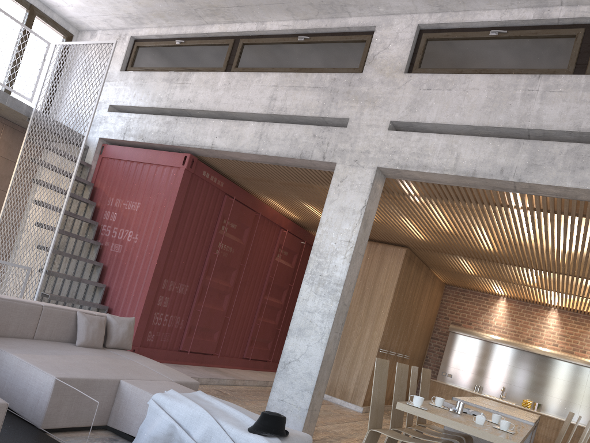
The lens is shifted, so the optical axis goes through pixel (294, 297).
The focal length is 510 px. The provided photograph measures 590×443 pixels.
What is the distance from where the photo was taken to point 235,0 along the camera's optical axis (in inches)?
261

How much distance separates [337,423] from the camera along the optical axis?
7570 mm

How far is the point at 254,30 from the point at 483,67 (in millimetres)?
3234

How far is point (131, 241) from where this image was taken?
7.57 metres

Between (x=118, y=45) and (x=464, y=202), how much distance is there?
618 centimetres

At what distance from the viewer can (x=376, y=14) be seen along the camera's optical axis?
611cm

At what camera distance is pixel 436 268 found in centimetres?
1111

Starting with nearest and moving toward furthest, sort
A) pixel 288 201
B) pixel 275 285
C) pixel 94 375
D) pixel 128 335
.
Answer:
1. pixel 94 375
2. pixel 128 335
3. pixel 288 201
4. pixel 275 285

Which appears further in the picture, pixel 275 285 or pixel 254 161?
pixel 275 285

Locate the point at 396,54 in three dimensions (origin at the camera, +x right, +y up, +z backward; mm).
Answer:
(1191, 2845, -5917)

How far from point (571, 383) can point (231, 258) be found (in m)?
7.90

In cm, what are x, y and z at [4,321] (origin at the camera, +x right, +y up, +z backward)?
(-253, -20, -441)

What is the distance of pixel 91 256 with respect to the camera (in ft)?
25.4

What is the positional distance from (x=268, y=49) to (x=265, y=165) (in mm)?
1582

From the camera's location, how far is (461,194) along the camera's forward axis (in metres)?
5.96

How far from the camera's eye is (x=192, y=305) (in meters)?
8.16

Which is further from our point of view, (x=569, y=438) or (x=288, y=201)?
(x=288, y=201)

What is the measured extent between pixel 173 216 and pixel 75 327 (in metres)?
2.73

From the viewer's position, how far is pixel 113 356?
16.4 ft

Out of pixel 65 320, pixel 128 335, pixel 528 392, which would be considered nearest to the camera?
pixel 65 320

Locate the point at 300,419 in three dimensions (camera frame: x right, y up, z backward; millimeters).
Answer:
(62, -1365, -5690)

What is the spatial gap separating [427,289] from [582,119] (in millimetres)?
6853

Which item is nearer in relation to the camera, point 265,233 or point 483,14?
point 483,14
